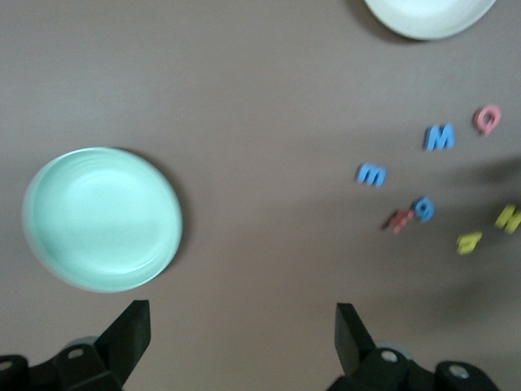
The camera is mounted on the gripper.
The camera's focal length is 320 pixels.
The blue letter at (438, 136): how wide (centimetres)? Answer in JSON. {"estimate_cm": 4.1}
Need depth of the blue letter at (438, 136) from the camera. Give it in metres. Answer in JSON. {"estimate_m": 0.442}
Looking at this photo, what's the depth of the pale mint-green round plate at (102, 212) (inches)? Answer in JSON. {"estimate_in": 17.1}
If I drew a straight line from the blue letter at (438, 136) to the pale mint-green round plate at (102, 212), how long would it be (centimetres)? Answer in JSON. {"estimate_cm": 48.2}
